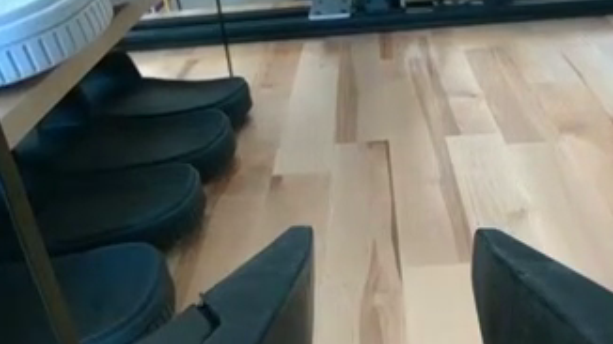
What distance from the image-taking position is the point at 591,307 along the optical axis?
0.237 ft

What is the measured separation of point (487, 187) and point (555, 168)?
54 mm

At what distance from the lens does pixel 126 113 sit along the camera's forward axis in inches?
18.33

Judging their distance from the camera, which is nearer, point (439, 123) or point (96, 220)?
point (96, 220)

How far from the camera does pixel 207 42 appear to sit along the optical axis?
0.696 meters

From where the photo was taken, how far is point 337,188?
1.374ft

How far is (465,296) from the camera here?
0.321 metres

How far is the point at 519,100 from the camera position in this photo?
1.655 feet

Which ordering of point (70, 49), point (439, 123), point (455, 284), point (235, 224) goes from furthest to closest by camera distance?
point (439, 123), point (235, 224), point (455, 284), point (70, 49)

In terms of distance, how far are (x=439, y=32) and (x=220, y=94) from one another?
0.928ft

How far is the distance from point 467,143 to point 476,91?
0.092 meters

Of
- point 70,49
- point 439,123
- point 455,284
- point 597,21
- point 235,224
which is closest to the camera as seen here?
point 70,49

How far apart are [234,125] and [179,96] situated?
49mm

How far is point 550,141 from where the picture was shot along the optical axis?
446mm

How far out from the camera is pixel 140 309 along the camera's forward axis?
28.9 cm

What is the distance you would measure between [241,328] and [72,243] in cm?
29.8

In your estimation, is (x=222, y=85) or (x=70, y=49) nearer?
(x=70, y=49)

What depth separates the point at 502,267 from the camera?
89mm

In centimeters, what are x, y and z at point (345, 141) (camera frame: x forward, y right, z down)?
(47.2, 3.0, -2.4)

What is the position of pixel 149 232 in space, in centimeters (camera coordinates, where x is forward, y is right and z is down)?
(35.3, -8.9, 3.4)

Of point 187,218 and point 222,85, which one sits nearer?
point 187,218

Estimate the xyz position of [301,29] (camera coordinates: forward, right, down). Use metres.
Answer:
(0.698, -0.005, -0.165)

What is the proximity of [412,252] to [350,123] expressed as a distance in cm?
17.0
